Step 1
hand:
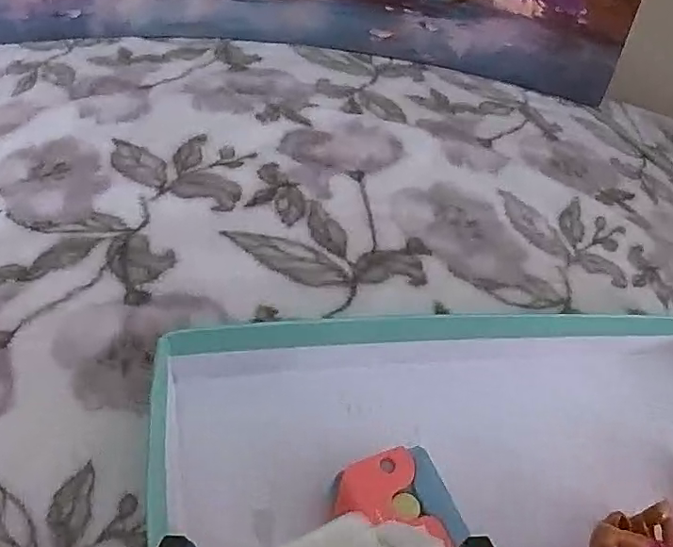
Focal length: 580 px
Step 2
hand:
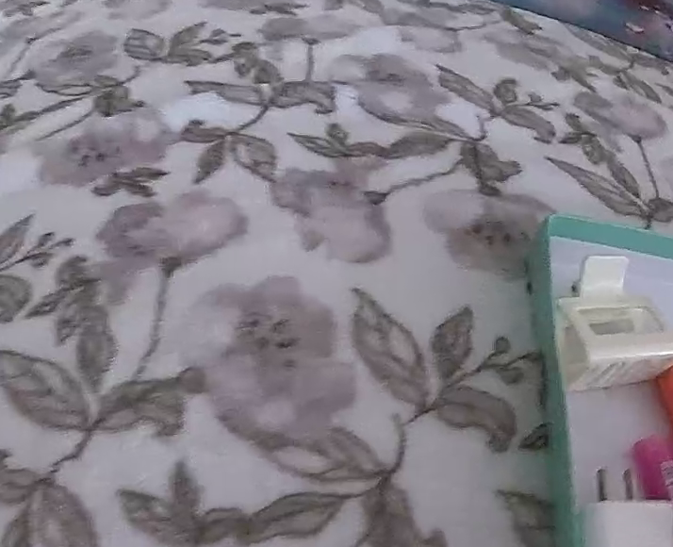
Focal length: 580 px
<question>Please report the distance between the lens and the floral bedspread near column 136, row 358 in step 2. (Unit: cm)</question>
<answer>22.0 centimeters.</answer>
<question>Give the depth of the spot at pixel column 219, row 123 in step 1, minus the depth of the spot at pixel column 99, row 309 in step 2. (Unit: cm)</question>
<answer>9.1 centimeters.</answer>
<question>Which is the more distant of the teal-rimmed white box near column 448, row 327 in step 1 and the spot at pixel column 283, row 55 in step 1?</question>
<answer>The spot at pixel column 283, row 55 in step 1.</answer>
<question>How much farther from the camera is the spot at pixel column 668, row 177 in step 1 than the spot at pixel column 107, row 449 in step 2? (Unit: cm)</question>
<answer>20.2 centimeters.</answer>
